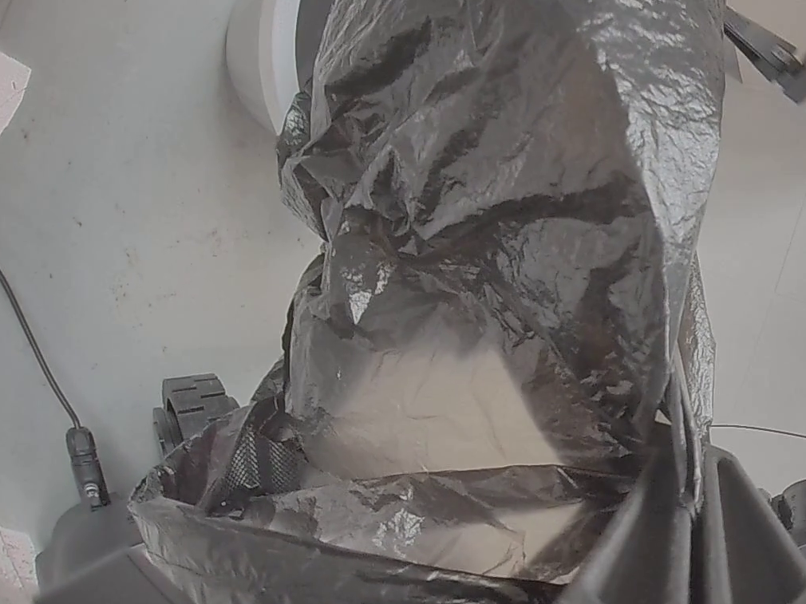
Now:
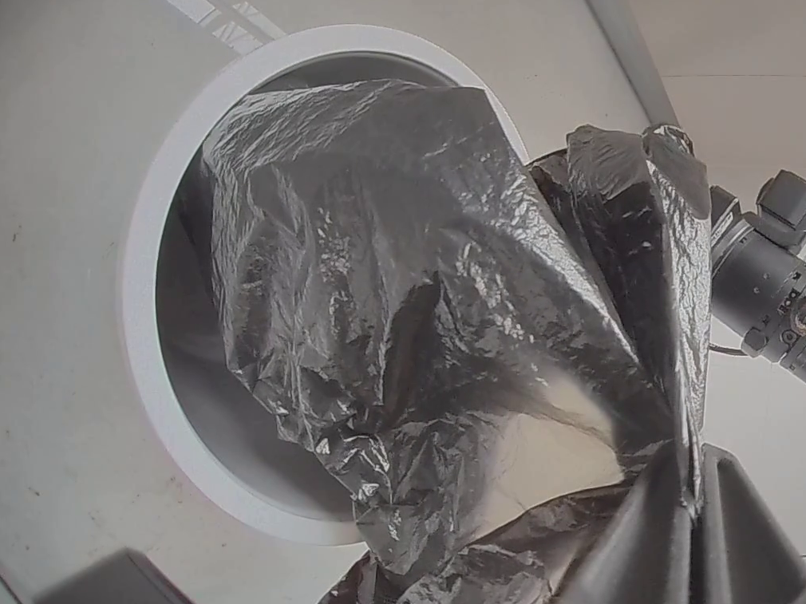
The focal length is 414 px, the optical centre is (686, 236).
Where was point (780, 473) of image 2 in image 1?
[763, 389]
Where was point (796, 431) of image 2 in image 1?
[786, 352]
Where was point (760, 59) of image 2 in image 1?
out of view
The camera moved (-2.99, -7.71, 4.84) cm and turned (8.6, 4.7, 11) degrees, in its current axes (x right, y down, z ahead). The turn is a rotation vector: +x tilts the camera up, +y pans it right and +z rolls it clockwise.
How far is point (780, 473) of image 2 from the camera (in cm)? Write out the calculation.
Same point in image 1: (763, 389)
Lens distortion: too large to triangulate
Depth by eye ≈ 91.5 cm
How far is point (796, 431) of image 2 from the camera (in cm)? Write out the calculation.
Same point in image 1: (786, 352)
Lens distortion: too large to triangulate
Depth by eye ≈ 94.4 cm
